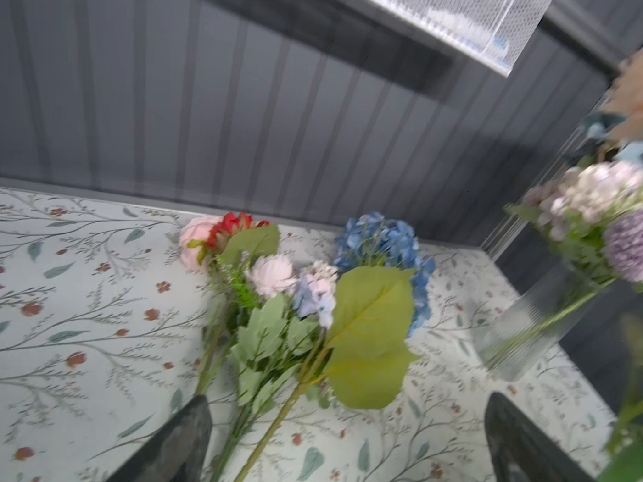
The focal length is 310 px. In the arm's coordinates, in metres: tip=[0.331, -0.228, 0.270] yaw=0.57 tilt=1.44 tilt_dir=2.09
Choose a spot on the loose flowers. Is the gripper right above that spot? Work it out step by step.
Loose flowers: at (282, 302)
Where the gripper would land: below the picture
Error right in the picture ≈ -0.004 m
Error up in the picture ≈ 0.179 m
Picture right, in the arm's axes = (cos(yaw), sin(yaw)) = (cos(0.57), sin(0.57)) = (0.842, 0.540)
Picture up, in the arm's axes = (-sin(yaw), cos(yaw)) = (-0.540, 0.842)
Move = error right · picture right + error up · picture up = -0.004 · (0.842, 0.540) + 0.179 · (-0.540, 0.842) = (-0.100, 0.149) m
New position = tip + move = (0.331, -0.228) + (-0.100, 0.149) = (0.231, -0.079) m
Length of the move = √((-0.100)² + 0.149²) = 0.179 m
Lined up (within 0.02 m)? 0.179 ≥ 0.02, so no
